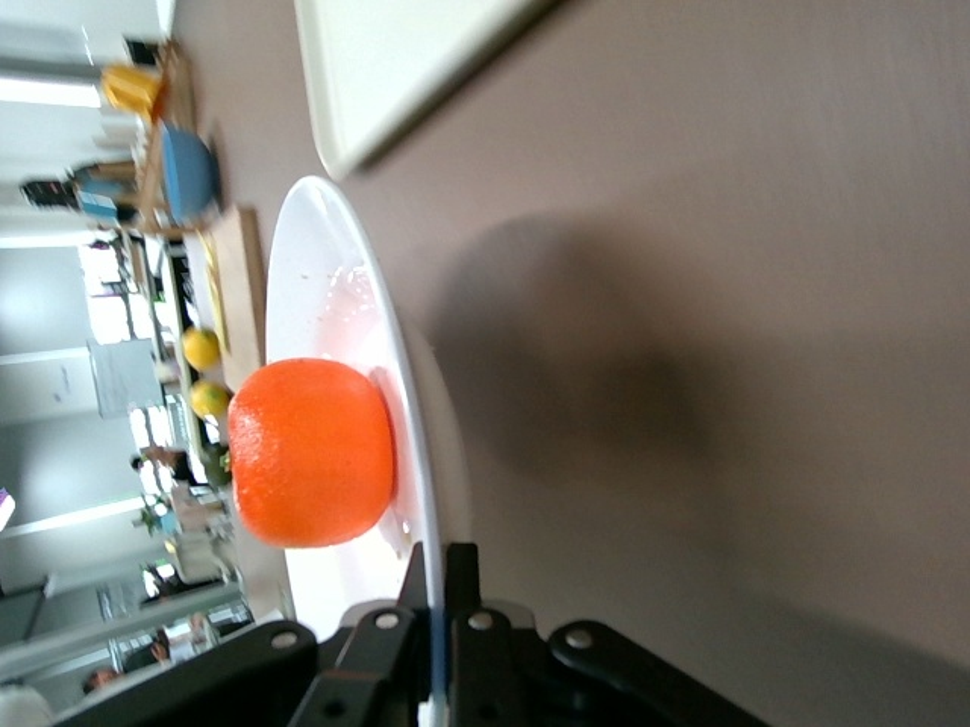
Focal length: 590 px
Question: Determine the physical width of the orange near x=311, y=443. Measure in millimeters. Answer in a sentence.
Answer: The orange near x=311, y=443 is roughly 56 millimeters across.

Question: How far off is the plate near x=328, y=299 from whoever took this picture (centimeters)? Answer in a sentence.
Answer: The camera is separated from the plate near x=328, y=299 by 25.0 centimeters.

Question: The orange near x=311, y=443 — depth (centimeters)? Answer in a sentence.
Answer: The depth of the orange near x=311, y=443 is 19.6 centimeters.

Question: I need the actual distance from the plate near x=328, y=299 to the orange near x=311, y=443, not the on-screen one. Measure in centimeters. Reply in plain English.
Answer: Straight-line distance, the plate near x=328, y=299 to the orange near x=311, y=443: 7.7 centimeters.

